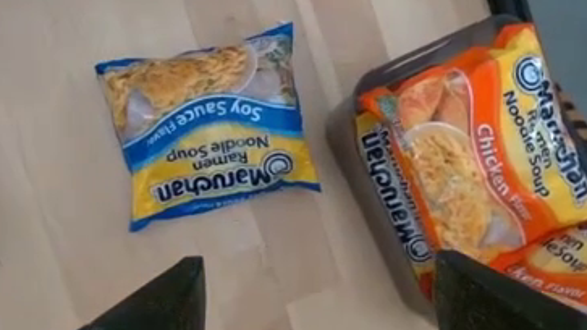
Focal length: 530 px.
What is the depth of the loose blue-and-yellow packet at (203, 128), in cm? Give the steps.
Actual size ≈ 12.0 cm
Endpoints: (122, 146), (299, 108)
Size in the image = √((299 - 122)² + (146 - 108)²) = 181 px
Distance = focal length · actual size / size in the image = 530 · 12.0 / 181 = 35.1 cm
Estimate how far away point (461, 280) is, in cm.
9.3
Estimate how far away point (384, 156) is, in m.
0.330
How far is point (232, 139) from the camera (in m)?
0.347
